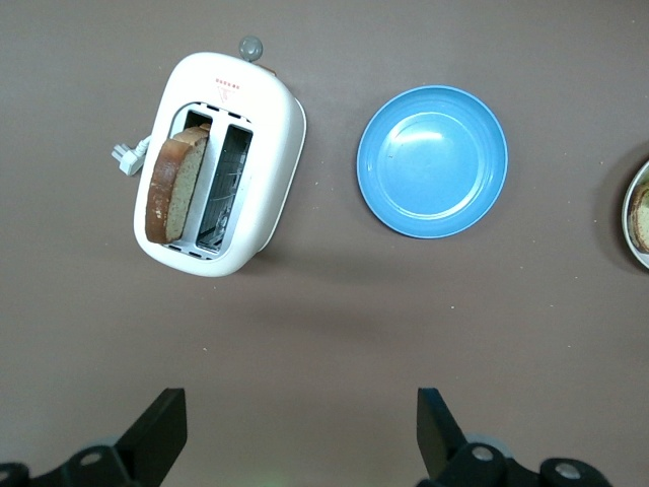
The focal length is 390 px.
The true width of the plate near <431, 162> is 20 cm.
Depth-wise, of the plate near <431, 162> and the toaster near <224, 93>, the nearer is the toaster.
Measured from the camera, the slice near <181, 154> is 33 cm away.
